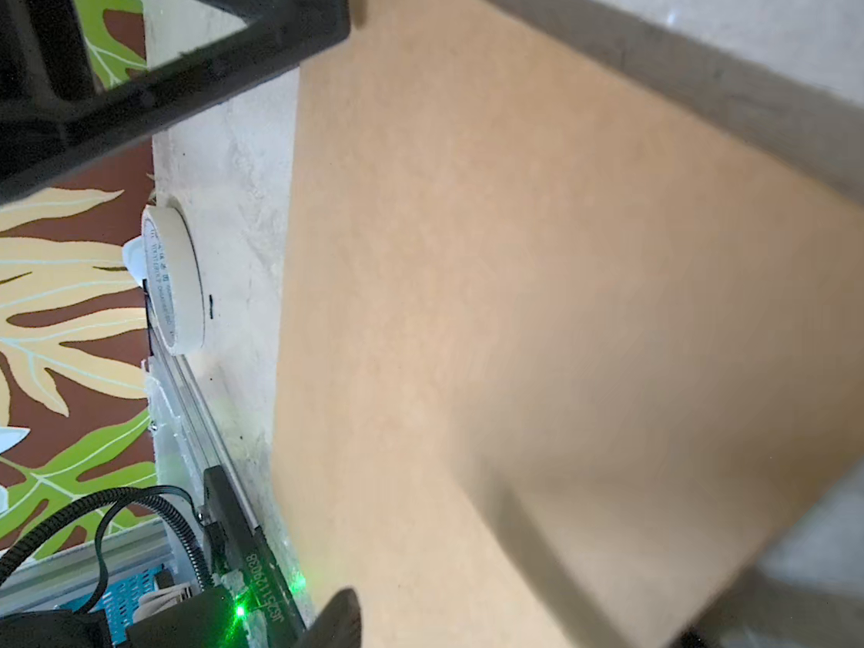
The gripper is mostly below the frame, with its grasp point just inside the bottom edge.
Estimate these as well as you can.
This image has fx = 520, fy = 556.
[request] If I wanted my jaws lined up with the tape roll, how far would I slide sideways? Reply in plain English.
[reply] To be in line with the tape roll, the fingertips should slide 20.1 cm to the left.
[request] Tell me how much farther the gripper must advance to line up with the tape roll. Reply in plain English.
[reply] Depth-wise, along the approach, the tape roll lies in front of the fingers by 23.4 cm.
